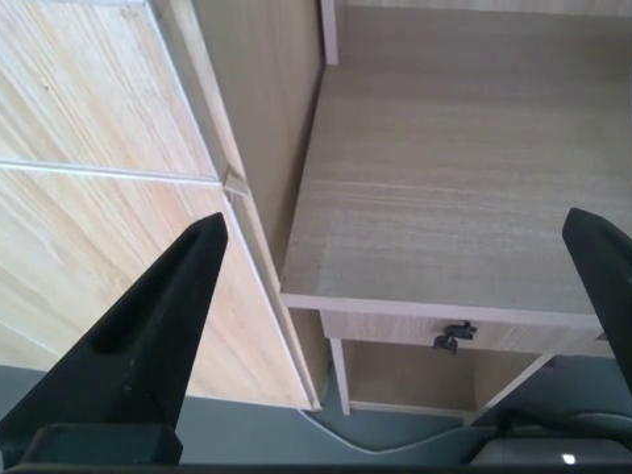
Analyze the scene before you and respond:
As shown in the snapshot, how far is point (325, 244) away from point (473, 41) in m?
0.370

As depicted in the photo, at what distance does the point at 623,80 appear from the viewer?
514 mm

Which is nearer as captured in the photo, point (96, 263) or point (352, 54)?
point (96, 263)

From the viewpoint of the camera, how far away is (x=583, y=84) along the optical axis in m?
0.512

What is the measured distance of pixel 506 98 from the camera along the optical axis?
19.89 inches

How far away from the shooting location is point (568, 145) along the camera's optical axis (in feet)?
1.504

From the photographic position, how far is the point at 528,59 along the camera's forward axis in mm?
544

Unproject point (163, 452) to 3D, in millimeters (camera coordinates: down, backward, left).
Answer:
(33, -68, 23)

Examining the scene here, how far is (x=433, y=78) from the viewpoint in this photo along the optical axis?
1.745 ft

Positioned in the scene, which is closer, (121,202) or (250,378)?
(121,202)

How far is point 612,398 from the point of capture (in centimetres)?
95.9

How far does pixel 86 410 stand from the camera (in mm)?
73

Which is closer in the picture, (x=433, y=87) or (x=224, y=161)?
(x=224, y=161)

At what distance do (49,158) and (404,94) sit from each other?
0.367 meters

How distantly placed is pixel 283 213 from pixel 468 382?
0.652 meters

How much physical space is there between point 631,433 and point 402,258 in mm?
917

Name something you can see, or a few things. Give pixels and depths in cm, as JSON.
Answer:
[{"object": "table", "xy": [460, 157], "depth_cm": 45.7}]

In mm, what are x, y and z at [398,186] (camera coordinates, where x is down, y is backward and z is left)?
(-50, -439, -82)
